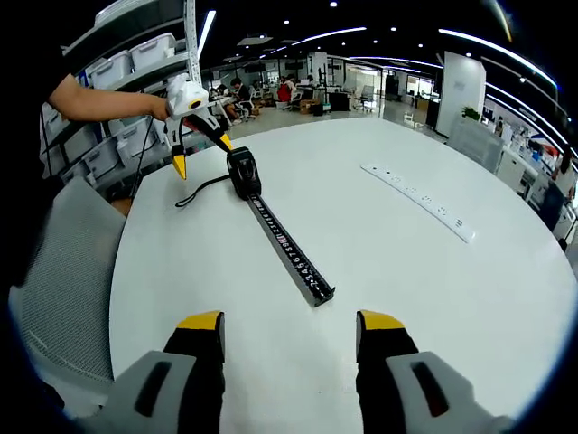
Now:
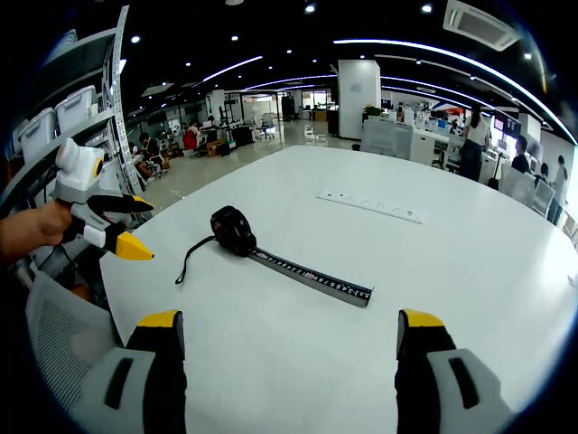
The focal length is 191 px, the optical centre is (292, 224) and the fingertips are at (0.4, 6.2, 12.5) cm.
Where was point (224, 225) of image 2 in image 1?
[231, 163]
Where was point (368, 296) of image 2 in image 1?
[325, 295]
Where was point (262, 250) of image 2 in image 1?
[261, 198]
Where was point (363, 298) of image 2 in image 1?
[316, 296]
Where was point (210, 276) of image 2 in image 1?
[208, 209]
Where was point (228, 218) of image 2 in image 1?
[235, 157]
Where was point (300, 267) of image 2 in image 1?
[280, 226]
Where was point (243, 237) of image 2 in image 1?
[245, 179]
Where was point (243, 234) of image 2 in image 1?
[245, 176]
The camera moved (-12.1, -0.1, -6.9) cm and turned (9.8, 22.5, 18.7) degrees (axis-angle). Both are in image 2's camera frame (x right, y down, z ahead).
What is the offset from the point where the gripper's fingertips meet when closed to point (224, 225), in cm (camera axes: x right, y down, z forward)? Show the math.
In image 1: (231, 163)
Lens distortion: small
Without the rotation = (231, 163) rotated by (-9.8, -22.5, -18.7) degrees = (120, 228)
Parallax in x = 120 − 224 = -104 px
Pixels from centre = 120 − 292 = -172 px
Depth = (focal length × move right − pixels from centre × move ahead) / parallax = (191 × (-12.1) − (-172) × (-6.9)) / (-104) = (-2311.1 − 1186.8) / (-104) = -3497.9 / (-104) = 33.6 cm
Right of the camera ≈ -12.6 cm
Down from the camera ≈ 0.2 cm
Offset = (right, down, depth) − fingertips = (-12.6, 0.2, 33.6) − (0.4, 6.2, 12.5) = (-13.0, -6.0, 21.1) cm
Between the fingers? no
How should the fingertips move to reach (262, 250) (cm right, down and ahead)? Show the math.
In image 1: (261, 198)
Lens distortion: small
Without the rotation = (261, 198) rotated by (-9.8, -22.5, -18.7) degrees = (173, 256)
Parallax in x = 173 − 262 = -89 px
Pixels from centre = 173 − 292 = -119 px
Depth = (focal length × move right − pixels from centre × move ahead) / parallax = (191 × (-12.1) − (-119) × (-6.9)) / (-89) = (-2311.1 − 821.1) / (-89) = -3132.2 / (-89) = 35.2 cm
Right of the camera ≈ -5.7 cm
Down from the camera ≈ 4.8 cm
Offset = (right, down, depth) − fingertips = (-5.7, 4.8, 35.2) − (0.4, 6.2, 12.5) = (-6.1, -1.4, 22.7) cm
Between the fingers? no
